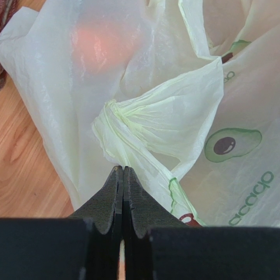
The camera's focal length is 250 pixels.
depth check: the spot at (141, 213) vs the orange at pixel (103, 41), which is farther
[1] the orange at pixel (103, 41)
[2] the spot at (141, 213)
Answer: 1
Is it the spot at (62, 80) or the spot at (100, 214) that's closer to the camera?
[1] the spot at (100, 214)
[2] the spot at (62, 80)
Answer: 1
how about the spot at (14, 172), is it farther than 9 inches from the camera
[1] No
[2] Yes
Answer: 2
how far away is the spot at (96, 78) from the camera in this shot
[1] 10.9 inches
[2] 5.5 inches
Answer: 1
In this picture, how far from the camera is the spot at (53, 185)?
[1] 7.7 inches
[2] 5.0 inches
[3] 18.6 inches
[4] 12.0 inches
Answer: 4
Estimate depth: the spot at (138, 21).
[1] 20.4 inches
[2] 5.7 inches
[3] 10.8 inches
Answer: 3
